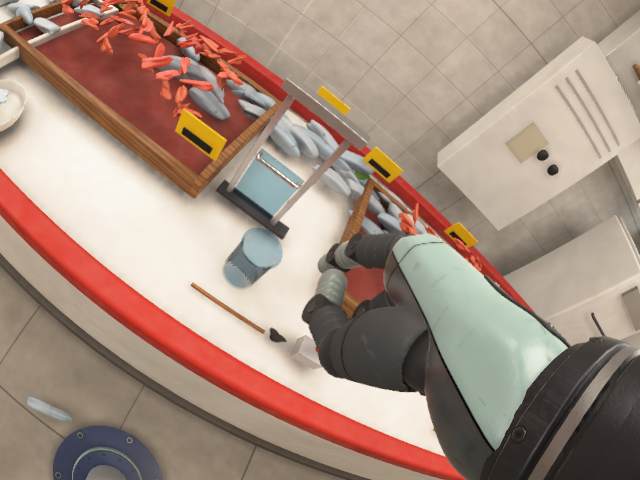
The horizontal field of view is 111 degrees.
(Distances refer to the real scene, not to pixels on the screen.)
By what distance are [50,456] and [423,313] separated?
1582 mm

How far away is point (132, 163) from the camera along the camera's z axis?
2.396 ft

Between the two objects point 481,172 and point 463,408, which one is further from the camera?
point 481,172

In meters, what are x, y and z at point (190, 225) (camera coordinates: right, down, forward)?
(-0.314, -0.035, 0.756)

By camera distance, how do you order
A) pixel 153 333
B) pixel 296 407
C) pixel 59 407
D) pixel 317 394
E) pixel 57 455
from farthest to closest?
pixel 59 407
pixel 57 455
pixel 317 394
pixel 296 407
pixel 153 333

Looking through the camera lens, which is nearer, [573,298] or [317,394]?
[317,394]

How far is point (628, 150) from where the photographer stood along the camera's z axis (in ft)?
4.59

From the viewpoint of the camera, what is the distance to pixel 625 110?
1.23 meters

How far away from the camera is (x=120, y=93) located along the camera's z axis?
753 mm

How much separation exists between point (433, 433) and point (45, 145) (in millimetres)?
1366

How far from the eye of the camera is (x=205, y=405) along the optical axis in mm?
1096

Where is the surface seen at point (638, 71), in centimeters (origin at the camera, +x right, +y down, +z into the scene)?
(179.0, -94.7, 104.4)

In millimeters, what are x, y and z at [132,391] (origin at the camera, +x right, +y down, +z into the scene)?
(-816, 660, 1167)

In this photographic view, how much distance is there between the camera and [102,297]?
49.7cm

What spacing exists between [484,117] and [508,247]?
132.4cm

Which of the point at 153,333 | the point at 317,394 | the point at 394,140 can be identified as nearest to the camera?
the point at 153,333

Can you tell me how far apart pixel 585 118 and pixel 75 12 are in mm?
2531

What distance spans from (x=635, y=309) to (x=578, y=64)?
1.67 metres

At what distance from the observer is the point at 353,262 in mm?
188

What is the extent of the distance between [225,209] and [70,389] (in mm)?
1082

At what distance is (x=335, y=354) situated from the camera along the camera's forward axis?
11.8cm

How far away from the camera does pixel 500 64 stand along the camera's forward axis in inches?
65.33

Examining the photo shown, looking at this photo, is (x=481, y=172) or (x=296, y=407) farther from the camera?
(x=481, y=172)
